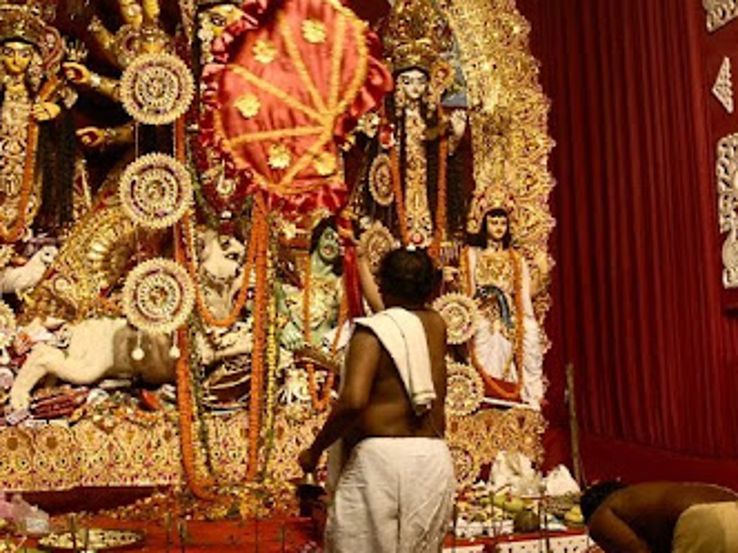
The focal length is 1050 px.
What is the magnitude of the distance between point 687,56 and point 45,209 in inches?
148

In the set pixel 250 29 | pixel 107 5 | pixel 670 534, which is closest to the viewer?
pixel 670 534

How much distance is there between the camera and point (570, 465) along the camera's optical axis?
681cm

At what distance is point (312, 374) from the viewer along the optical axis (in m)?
5.81

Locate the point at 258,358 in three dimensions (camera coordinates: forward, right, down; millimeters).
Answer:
(5310, -556, 412)

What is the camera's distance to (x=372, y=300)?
4.24 m

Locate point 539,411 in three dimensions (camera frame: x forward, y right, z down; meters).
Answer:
(6.04, 0.96, 0.77)

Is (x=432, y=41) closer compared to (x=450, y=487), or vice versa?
(x=450, y=487)

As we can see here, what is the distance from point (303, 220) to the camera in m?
6.13

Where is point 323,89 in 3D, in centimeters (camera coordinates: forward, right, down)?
(530, -23, -95)

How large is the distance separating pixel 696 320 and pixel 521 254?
1.06 m

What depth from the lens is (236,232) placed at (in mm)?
6084

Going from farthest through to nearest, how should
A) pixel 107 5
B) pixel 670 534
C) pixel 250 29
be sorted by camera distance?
pixel 107 5 > pixel 250 29 > pixel 670 534

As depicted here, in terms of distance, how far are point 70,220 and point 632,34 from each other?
361cm

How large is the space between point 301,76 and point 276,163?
47 cm

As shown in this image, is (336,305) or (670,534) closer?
(670,534)

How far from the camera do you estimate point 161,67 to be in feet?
17.0

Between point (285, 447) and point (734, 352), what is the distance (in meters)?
2.46

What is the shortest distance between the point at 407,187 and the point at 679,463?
2208 mm

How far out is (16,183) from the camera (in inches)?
220

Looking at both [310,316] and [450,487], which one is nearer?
[450,487]

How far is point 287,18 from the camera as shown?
525cm

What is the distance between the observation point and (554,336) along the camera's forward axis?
7.44 m
